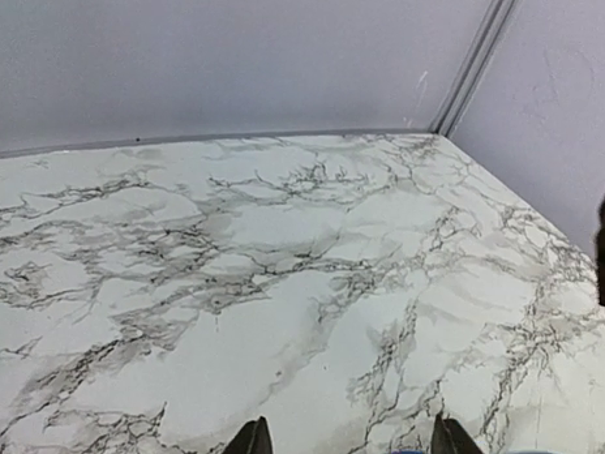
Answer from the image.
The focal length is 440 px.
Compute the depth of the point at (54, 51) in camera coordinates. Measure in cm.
approx. 34.5 centimetres
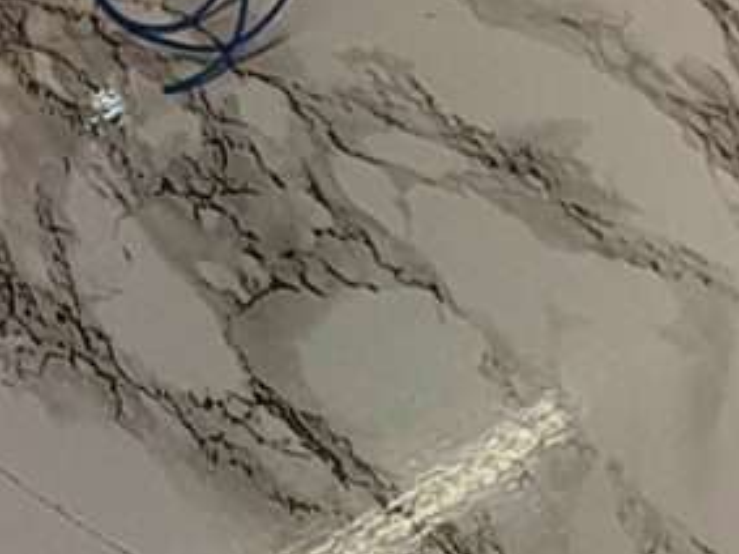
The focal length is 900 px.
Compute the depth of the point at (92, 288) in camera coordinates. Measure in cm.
approx. 22.4 centimetres
